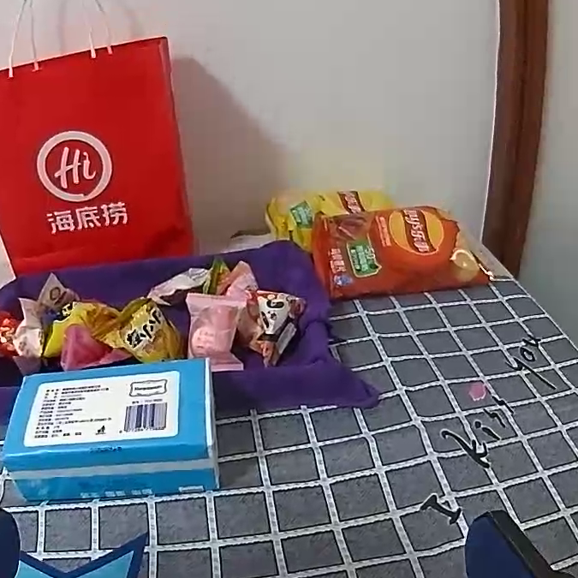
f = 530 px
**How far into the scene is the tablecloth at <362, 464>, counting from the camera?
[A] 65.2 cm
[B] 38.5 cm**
B

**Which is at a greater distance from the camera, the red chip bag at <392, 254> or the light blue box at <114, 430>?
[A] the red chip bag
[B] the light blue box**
A

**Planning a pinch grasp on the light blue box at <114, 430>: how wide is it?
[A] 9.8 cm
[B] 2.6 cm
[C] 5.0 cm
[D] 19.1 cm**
A

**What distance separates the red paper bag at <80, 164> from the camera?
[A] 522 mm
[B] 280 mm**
A

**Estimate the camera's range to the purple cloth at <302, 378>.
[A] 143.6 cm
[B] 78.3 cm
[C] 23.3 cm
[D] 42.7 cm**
D

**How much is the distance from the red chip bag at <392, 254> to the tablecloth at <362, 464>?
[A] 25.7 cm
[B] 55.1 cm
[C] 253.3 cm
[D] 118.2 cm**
A

